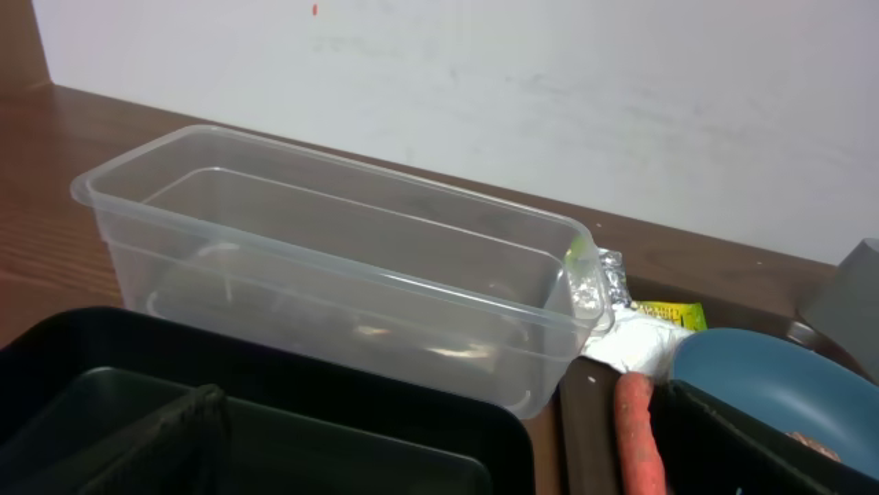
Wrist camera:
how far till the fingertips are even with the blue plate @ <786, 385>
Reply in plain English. Along the gripper's pointing direction, the blue plate @ <786, 385> lies ahead of the fingertips by 19.4 cm.
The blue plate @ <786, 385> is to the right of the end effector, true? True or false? True
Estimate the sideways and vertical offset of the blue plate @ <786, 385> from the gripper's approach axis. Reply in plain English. To line the gripper up with the blue plate @ <786, 385> in its own frame, it should move 27.0 cm to the right and 17.8 cm down.
